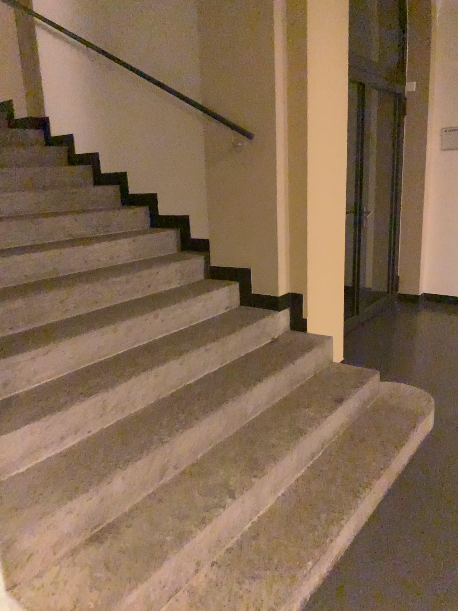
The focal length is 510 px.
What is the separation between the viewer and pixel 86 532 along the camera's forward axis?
1.68 m

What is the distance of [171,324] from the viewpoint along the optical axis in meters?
2.81

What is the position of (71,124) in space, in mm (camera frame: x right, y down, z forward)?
(-1275, -1423, 4137)

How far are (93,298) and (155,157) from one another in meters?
1.39

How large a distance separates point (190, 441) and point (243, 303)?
131 cm

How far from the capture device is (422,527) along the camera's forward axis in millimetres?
2092

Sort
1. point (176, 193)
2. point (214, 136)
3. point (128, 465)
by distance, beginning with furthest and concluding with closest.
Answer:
point (176, 193), point (214, 136), point (128, 465)

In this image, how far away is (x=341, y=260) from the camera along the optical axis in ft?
11.8

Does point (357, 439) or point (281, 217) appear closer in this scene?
point (357, 439)

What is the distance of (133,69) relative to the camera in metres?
3.60

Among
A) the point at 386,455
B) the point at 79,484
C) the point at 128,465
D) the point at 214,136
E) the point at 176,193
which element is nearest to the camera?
the point at 79,484

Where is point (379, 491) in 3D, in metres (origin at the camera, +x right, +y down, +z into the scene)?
(0.64, 0.82, 2.16)

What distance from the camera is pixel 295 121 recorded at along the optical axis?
2980mm

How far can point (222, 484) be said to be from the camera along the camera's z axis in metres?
1.95

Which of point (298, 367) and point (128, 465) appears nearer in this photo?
point (128, 465)

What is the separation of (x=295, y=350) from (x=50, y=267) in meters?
1.46

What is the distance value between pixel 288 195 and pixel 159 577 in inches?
86.0

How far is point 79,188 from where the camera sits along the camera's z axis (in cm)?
389

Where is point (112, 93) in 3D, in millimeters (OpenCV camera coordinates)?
(-861, -1527, 3771)

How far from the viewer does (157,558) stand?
159 cm

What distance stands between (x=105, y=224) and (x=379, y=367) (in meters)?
2.20

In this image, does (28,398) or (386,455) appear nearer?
(28,398)

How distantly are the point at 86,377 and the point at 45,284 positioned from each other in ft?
2.50
